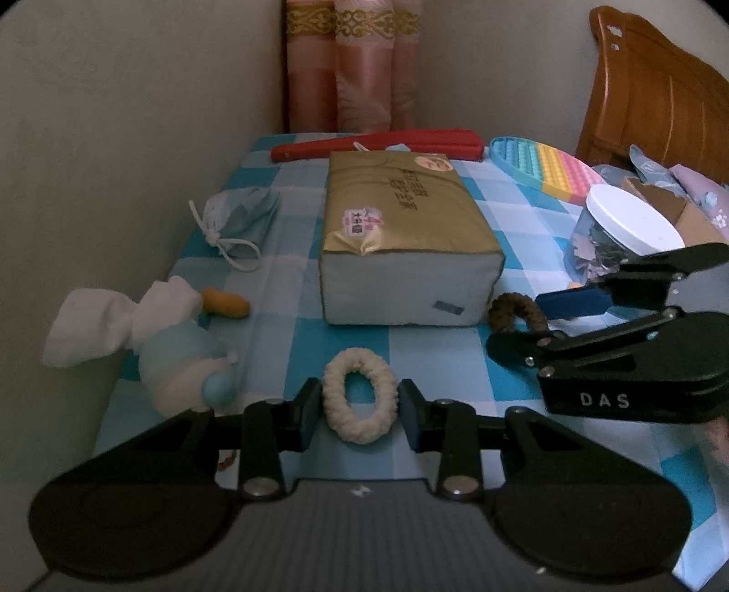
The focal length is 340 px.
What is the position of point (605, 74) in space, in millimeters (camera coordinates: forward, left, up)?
(655, -756, 716)

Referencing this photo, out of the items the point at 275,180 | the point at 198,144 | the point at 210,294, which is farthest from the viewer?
the point at 275,180

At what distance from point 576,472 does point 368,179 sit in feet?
0.610

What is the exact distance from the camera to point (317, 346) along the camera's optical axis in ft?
0.606

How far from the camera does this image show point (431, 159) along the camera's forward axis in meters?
0.231

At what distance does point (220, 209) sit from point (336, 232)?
0.113 meters

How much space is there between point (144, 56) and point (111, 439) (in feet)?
0.756

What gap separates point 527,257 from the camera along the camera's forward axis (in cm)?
25.3

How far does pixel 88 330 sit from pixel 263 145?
35.8 cm

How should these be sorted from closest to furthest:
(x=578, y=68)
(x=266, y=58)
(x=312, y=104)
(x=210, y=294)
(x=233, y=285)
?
(x=210, y=294) < (x=233, y=285) < (x=266, y=58) < (x=312, y=104) < (x=578, y=68)

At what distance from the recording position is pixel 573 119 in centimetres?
90.0

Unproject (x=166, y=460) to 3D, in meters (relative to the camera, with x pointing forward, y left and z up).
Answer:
(0.060, 0.043, -0.034)

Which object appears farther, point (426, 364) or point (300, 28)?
point (300, 28)

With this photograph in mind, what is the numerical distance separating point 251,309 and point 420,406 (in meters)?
0.132

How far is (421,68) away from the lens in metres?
0.859

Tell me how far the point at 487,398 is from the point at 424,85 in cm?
105.5

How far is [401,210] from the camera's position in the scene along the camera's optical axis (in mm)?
174

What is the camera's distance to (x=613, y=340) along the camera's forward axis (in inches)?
3.99

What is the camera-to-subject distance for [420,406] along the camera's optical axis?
0.106 metres

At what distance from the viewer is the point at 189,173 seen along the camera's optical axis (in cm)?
24.3

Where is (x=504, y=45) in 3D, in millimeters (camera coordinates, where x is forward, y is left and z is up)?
(768, -451, 822)

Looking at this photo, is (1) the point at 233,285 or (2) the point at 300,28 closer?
(1) the point at 233,285

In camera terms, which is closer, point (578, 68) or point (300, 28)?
point (300, 28)
